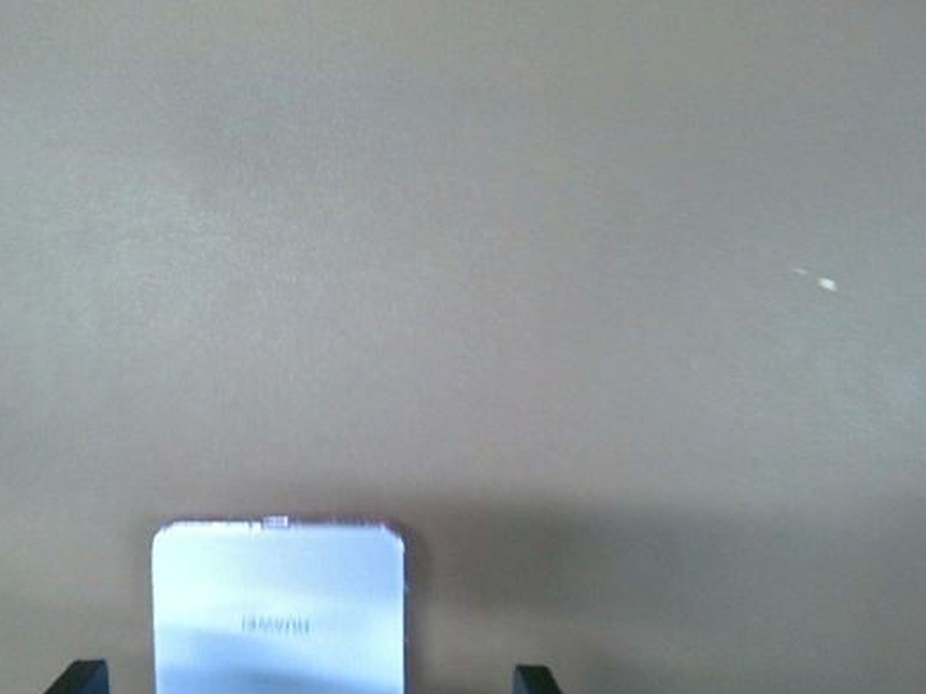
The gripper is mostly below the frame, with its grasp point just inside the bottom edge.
Q1. distance gripper fingertips→the pale lavender-white phone at (x=281, y=664)?
A1. Looks like 3.7 cm.

